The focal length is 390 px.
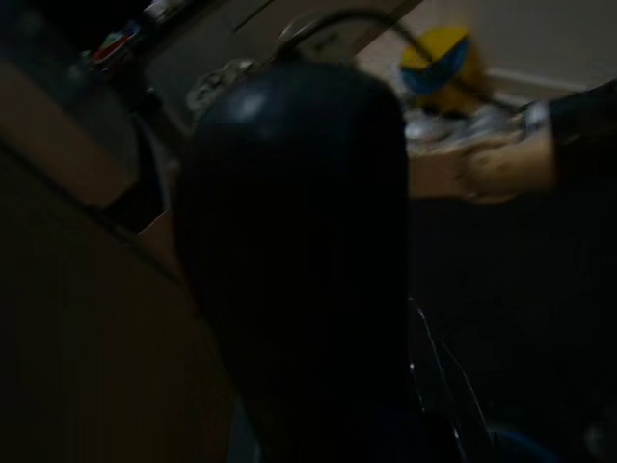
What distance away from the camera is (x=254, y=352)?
0.061m

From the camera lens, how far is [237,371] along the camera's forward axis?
0.214 feet

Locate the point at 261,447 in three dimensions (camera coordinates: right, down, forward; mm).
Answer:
(-8, 36, 65)

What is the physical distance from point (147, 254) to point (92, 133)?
0.442 feet

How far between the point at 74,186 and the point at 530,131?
382 mm

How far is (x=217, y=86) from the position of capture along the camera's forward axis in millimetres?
1800

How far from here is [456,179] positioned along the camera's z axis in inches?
10.78

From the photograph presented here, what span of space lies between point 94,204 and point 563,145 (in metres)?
0.395

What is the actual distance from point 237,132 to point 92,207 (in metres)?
0.378

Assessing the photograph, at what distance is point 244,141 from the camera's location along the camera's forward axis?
0.070 m

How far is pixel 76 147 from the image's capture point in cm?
36.1

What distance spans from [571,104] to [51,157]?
15.99 inches

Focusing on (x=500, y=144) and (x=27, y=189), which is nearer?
(x=500, y=144)

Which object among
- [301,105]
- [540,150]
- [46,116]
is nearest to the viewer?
[301,105]

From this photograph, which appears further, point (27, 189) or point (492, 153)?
point (27, 189)

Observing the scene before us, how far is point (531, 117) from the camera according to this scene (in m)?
0.248

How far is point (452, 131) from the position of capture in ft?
0.908

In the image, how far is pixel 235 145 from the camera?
71mm

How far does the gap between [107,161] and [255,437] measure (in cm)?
37.8

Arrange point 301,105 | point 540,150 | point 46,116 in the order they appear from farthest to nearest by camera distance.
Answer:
point 46,116
point 540,150
point 301,105

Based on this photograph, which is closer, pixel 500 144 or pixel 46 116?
pixel 500 144

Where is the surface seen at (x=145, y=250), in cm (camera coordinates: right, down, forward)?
(-18.0, 2.2, 43.2)

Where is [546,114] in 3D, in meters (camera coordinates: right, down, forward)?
(0.145, -0.071, 0.242)
